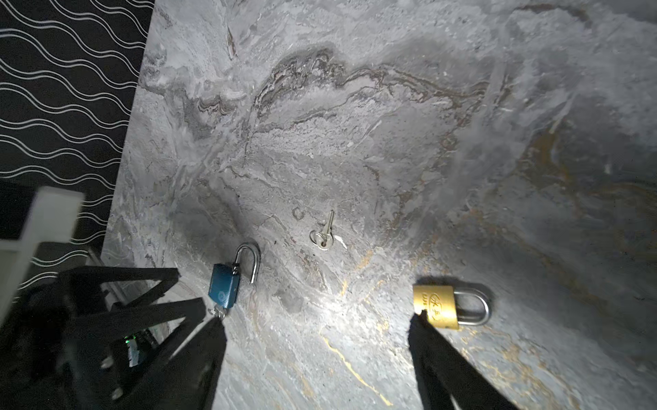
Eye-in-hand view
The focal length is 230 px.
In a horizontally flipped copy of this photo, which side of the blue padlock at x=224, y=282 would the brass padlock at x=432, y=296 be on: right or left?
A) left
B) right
A
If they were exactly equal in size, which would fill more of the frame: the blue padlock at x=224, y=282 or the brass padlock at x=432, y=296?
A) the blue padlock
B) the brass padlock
B
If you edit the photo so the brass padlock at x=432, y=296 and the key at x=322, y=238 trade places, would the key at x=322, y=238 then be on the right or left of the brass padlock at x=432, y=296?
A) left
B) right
B
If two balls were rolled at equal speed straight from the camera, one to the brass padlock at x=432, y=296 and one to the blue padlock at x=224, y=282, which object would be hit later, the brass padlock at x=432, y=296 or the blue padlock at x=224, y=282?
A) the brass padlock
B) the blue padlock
B
